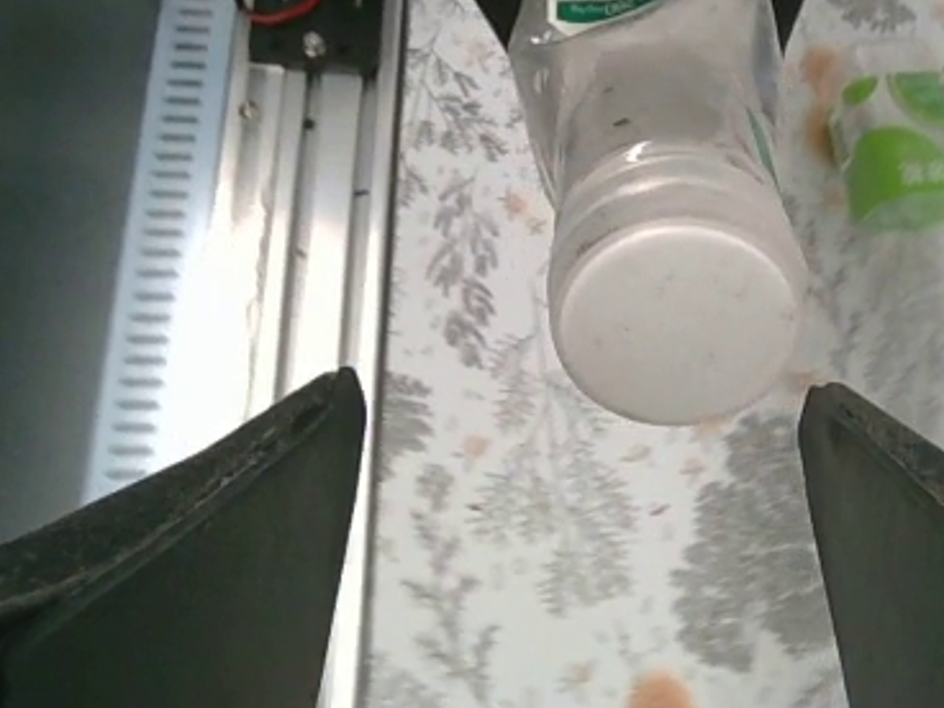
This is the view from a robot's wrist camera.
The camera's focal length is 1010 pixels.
<question>To crop the bottle seen at column 647, row 52 out of the photo while keeping the white cap seen at column 675, row 278, which edge should you trim from: top or bottom?
A. bottom
B. top</question>
<answer>B.</answer>
<question>To slip past the white cap seen at column 675, row 278 without contact, should the gripper travel along the right or left part of the frame?
A. right
B. left</question>
<answer>B.</answer>
<question>Were the photo reflected across its horizontal midline, where would the white cap seen at column 675, row 278 end up, right or left?
A. right
B. left</question>
<answer>A.</answer>
